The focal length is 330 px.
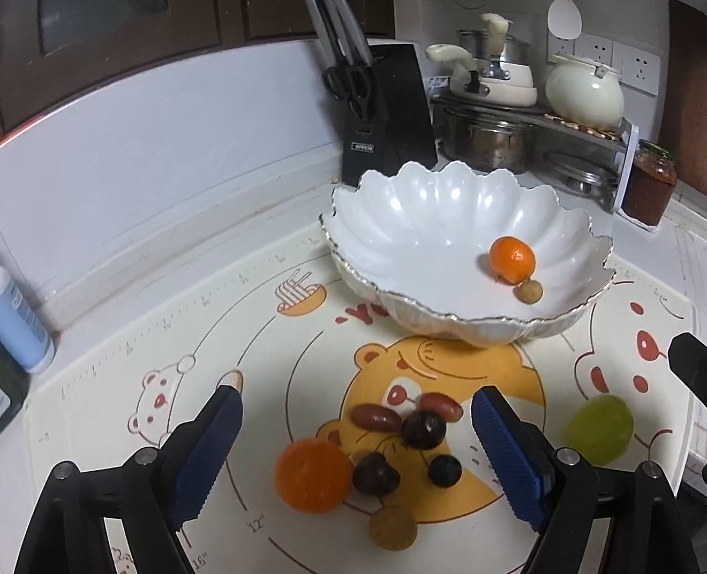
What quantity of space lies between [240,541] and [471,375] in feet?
0.662

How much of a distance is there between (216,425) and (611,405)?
8.50 inches

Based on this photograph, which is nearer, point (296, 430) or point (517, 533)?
point (517, 533)

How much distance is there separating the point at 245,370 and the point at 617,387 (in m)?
0.317

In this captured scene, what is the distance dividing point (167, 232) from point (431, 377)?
0.361 metres

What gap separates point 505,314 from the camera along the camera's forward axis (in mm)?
269

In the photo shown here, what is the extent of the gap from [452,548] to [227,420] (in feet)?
0.498

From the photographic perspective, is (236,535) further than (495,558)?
Yes

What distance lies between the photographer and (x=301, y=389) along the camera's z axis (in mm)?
237

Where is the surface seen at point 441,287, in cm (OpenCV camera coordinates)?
(8.3, 0.0, 30.4)

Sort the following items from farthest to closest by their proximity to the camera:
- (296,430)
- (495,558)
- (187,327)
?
(187,327) → (296,430) → (495,558)

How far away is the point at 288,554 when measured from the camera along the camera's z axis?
142 millimetres

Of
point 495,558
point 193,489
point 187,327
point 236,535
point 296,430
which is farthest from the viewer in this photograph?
point 187,327

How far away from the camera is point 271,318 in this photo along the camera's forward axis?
0.979 feet

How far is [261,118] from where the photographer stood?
1.364 ft

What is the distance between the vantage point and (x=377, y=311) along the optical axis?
29.6 cm

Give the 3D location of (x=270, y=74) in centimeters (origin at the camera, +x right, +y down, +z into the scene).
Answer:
(-11.8, -30.3, 38.7)

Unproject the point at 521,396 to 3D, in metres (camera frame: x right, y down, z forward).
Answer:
(0.126, 0.081, 0.214)

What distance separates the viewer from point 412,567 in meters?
0.133

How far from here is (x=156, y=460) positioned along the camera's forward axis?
0.064 m

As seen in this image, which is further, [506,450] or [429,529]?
[429,529]

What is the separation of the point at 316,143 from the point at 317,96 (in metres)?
0.081

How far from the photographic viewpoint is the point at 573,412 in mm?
196
